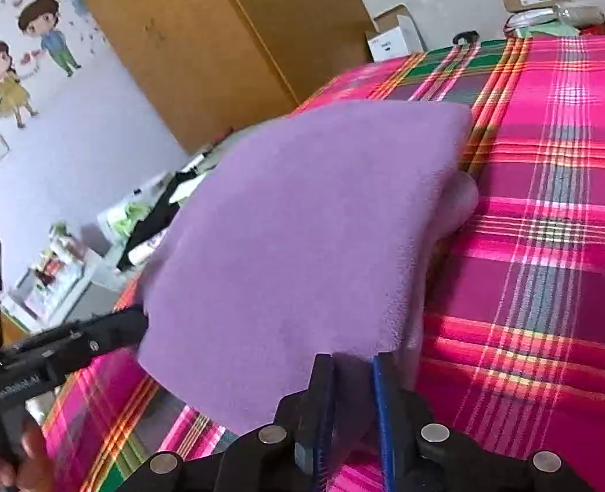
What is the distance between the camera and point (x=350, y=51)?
1123 mm
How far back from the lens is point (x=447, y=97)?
272 mm
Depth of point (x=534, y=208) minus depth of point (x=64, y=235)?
-990 mm
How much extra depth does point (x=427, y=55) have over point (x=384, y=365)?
289 mm
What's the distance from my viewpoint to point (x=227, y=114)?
1199 mm
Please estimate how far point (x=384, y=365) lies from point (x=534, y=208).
109 mm
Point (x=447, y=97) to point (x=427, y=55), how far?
168 mm
